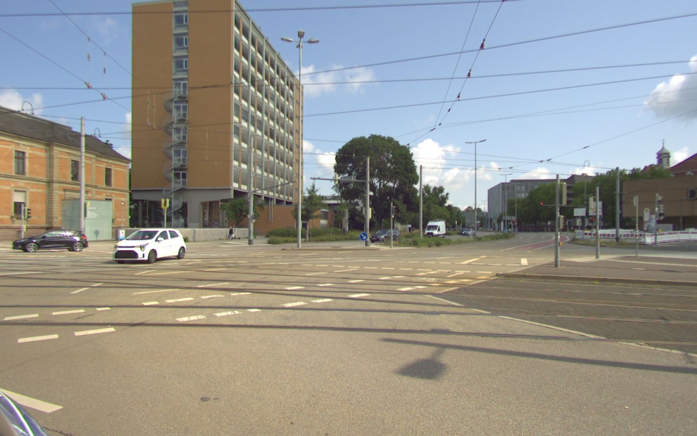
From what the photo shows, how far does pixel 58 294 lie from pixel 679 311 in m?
13.2

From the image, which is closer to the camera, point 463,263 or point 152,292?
point 152,292

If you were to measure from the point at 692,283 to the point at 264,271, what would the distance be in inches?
503

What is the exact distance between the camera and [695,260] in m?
18.9

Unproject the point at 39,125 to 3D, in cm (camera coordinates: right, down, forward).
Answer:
(-3525, -1029, 4436)

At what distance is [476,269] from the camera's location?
15031 mm

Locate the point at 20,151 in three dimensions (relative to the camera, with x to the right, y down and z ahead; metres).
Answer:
(-33.80, -6.69, 40.01)

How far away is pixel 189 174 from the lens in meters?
63.2

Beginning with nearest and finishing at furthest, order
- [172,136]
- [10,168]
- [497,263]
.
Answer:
[497,263] < [10,168] < [172,136]

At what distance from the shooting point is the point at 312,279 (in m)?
11.9

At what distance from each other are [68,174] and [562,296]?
2035 inches

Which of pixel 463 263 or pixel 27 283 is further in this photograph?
pixel 463 263

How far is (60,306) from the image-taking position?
7682mm

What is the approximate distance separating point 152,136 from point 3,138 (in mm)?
27005

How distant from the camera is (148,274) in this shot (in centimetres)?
1317

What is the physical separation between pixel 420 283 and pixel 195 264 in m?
10.2

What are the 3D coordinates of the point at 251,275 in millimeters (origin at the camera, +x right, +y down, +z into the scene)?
(-3181, 1833, 12864)

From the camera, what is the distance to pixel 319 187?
46.4 m

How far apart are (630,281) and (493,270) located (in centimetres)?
405

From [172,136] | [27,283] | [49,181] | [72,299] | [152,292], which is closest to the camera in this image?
[72,299]

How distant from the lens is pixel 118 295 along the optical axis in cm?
905

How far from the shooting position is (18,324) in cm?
621
